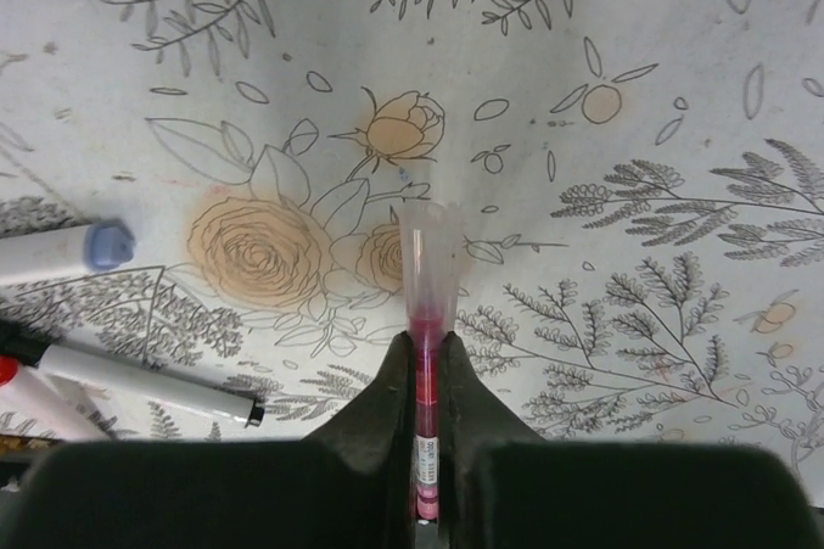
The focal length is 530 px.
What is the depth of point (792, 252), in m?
0.151
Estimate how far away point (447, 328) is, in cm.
15.7
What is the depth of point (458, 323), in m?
0.167
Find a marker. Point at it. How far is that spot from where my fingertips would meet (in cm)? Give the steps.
Where the fingertips would meet: pixel (428, 347), depth ≈ 14.9 cm
Marker: pixel (69, 252), depth ≈ 13.5 cm
Forward = object depth − fingertip depth = 13.5 − 14.9 = -1.4 cm
Right of the fingertips ≈ -9.3 cm
Down from the fingertips ≈ -2.6 cm
Straight-line distance = √(forward² + right² + down²) = √((-1.4)² + (-9.3)² + (-2.6)²) = 9.8 cm
